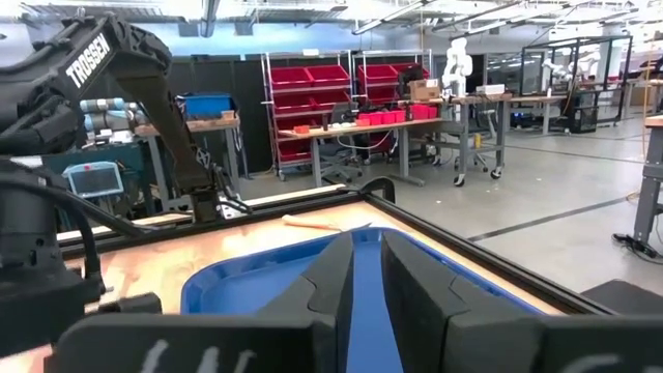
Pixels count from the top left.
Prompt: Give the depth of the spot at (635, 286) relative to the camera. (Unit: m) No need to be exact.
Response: I'd say 1.68 m.

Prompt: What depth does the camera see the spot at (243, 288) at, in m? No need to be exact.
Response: It's roughly 0.46 m from the lens.

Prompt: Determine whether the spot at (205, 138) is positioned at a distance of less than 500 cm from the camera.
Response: yes

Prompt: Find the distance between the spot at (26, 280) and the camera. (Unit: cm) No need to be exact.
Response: Looks like 22 cm.

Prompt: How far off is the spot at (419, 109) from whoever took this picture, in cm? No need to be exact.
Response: Somewhere near 360 cm.

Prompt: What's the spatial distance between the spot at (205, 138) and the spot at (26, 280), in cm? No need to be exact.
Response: Roughly 325 cm.

